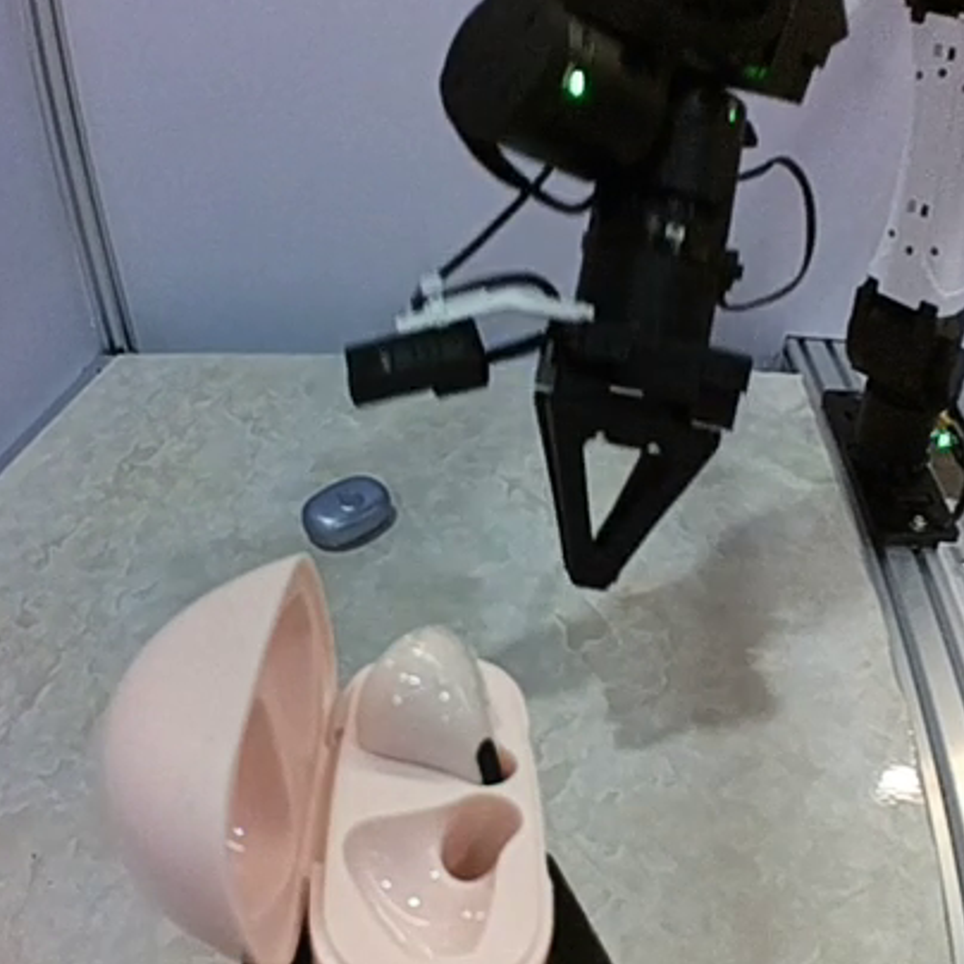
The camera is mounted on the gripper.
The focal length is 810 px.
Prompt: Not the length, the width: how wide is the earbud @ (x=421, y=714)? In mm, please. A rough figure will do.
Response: 13

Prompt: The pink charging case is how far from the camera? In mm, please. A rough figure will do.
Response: 64

